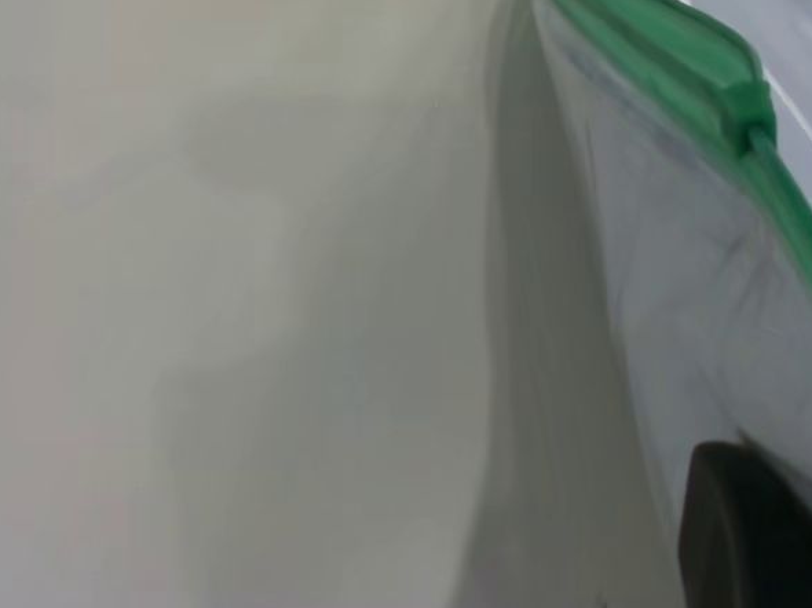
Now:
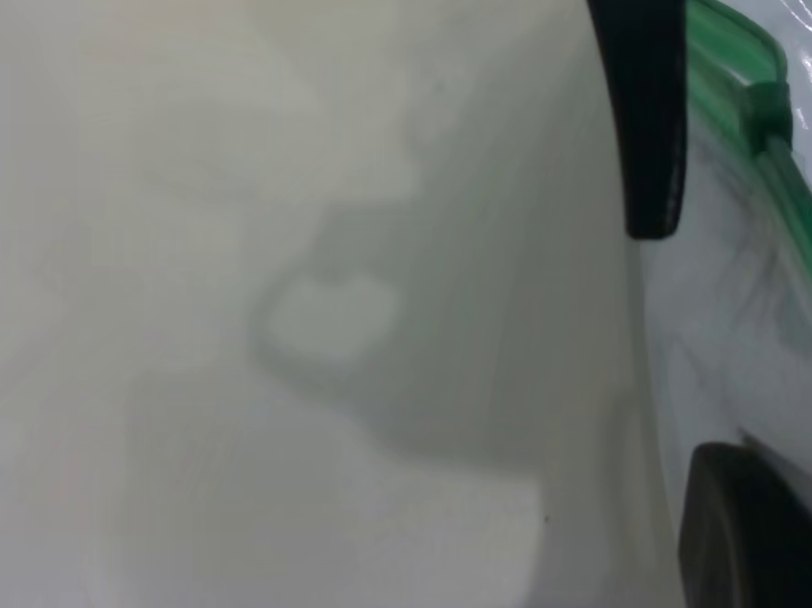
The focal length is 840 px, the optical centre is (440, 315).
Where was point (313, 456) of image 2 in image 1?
[425, 184]
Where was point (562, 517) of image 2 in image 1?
[623, 294]
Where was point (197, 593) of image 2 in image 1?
[299, 253]
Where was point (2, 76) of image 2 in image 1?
out of view
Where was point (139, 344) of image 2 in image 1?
[302, 54]
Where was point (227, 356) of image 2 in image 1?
[374, 87]
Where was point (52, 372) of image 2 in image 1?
[224, 52]
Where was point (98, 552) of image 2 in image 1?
[225, 196]
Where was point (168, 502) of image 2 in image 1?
[294, 179]
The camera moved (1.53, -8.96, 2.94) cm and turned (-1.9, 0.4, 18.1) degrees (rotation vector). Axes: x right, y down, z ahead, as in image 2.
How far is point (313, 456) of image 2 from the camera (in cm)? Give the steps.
In image 1: (425, 184)
Lens distortion: small
With the camera's turn undone = (425, 184) rotated by (1.9, -0.4, -18.1) degrees = (375, 168)
Shift in y = 168 - 456 = -288 px
Pixels from centre = 168 - 315 = -147 px
Depth = (focal length * move down - pixels from centre * move ahead) / shift = (840 * (-8.96) - (-147) * 2.94) / (-288) = (-7526.4 - (-432.18)) / (-288) = -7094.22 / (-288) = 24.6 cm
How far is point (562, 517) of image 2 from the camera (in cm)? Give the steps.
In image 1: (623, 294)
Lens distortion: small
With the camera's turn undone = (623, 294) rotated by (1.9, -0.4, -18.1) degrees = (597, 212)
Shift in y = 212 - 517 = -305 px
Pixels from centre = 212 - 315 = -103 px
Depth = (focal length * move down - pixels from centre * move ahead) / shift = (840 * (-8.96) - (-103) * 2.94) / (-305) = (-7526.4 - (-302.82)) / (-305) = -7223.58 / (-305) = 23.7 cm
